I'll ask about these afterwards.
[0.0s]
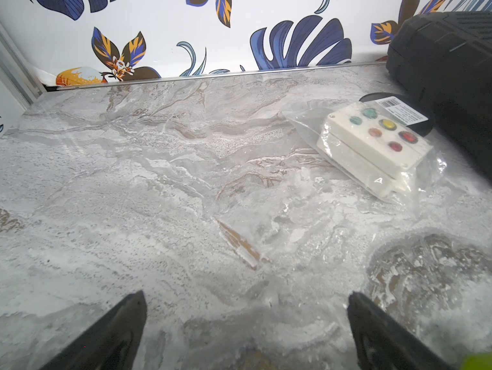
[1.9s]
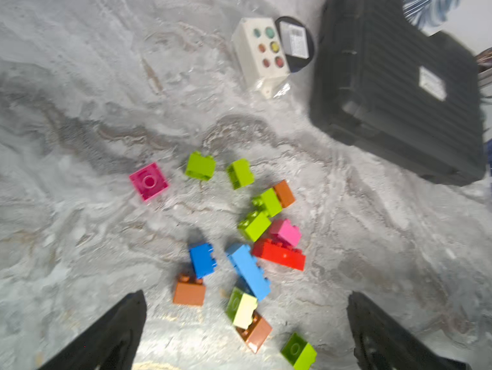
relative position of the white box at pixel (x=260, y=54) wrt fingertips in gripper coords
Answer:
2.1 cm right, then 10.2 cm up, then 29.0 cm forward
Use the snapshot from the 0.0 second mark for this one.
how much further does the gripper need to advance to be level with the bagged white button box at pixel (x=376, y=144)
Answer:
12.2 cm
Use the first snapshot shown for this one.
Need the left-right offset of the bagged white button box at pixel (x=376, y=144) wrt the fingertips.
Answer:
11.5 cm right
